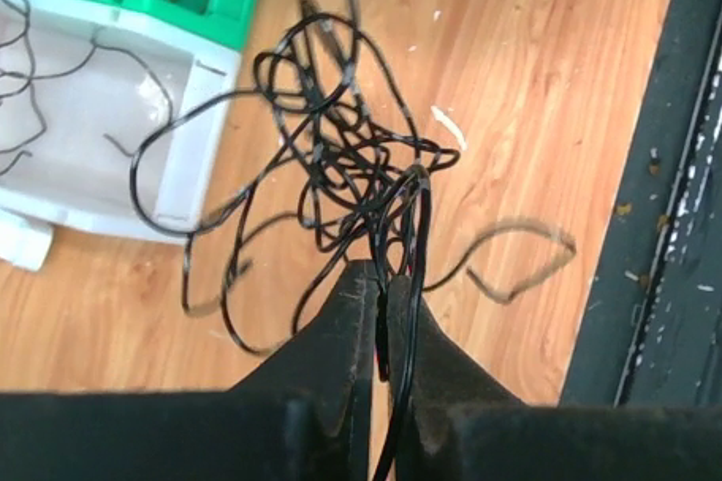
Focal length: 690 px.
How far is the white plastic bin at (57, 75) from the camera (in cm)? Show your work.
True size ≈ 11.9 cm
Opposite edges: (21, 213), (77, 0)
Size in the image = √((77 - 21)² + (213 - 0)²) = 220 px
Depth = focal length × true size / size in the image = 690 × 11.9 / 220 = 37.3 cm
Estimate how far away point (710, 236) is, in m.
0.418
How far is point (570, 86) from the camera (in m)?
0.426
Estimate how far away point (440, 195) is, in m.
0.430
